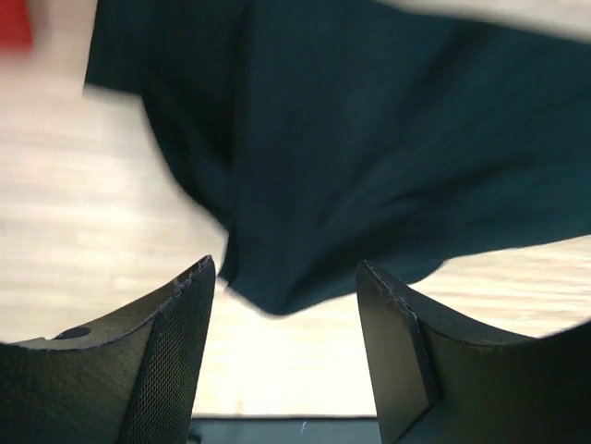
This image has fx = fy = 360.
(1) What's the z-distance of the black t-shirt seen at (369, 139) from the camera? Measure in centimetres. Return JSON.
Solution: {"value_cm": 22.1}
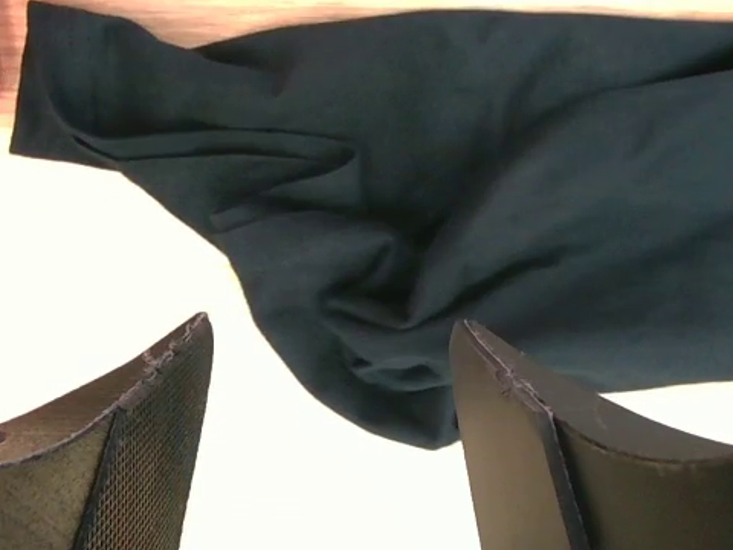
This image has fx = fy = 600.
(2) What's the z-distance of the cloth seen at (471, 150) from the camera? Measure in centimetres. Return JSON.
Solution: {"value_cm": 24.6}
